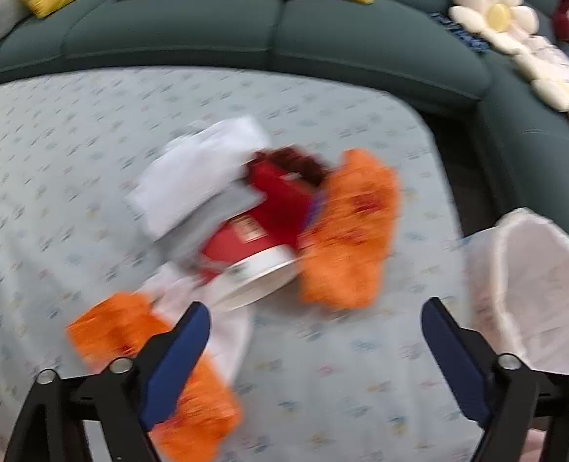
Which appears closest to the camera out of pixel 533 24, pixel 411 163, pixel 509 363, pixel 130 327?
pixel 509 363

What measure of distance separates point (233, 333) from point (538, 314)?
1.572 feet

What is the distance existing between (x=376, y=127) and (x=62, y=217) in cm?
41.6

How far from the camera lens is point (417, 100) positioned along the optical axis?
812mm

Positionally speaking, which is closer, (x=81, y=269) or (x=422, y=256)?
(x=81, y=269)

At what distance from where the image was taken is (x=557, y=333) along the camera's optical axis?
0.970 ft

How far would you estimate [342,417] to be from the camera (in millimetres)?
211

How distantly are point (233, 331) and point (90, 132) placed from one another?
324 millimetres

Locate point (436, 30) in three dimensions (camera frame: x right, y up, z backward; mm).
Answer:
(496, 679, -750)

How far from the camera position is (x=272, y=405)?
21.2 centimetres

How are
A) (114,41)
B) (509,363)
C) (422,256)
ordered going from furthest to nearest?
(114,41)
(422,256)
(509,363)

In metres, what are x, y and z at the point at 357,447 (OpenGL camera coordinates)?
(0.055, -0.181, -0.198)

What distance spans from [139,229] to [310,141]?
0.22 metres

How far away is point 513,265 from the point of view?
0.39 meters

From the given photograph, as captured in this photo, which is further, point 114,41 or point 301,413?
point 114,41

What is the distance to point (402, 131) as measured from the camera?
15.45 inches

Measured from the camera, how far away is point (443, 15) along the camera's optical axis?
0.91 meters

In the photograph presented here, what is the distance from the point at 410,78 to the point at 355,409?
84.7cm

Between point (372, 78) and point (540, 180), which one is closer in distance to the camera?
point (540, 180)

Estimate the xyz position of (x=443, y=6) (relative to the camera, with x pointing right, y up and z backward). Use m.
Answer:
(0.660, 0.972, -0.887)

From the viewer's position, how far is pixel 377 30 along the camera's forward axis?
685 mm

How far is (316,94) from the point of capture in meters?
0.41

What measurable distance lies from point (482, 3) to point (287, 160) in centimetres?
136.4
